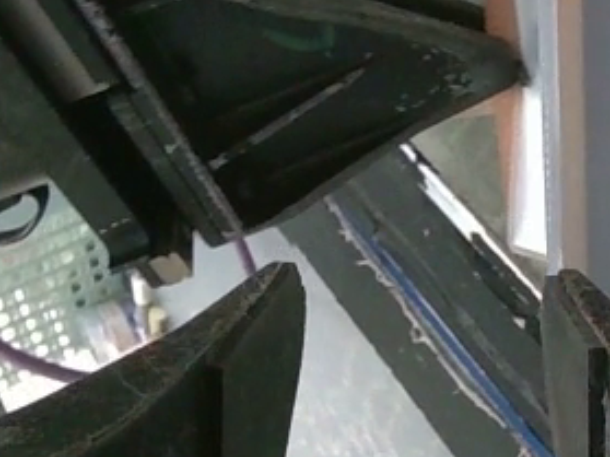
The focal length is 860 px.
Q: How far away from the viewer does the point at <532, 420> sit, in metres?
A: 0.295 metres
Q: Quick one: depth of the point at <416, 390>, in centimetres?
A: 36.5 centimetres
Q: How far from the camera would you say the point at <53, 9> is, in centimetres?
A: 17.1 centimetres
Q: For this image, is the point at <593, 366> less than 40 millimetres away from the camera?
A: no
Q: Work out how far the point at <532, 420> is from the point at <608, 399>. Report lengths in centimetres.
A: 22.2 centimetres
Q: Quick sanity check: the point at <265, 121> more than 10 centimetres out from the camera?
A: yes
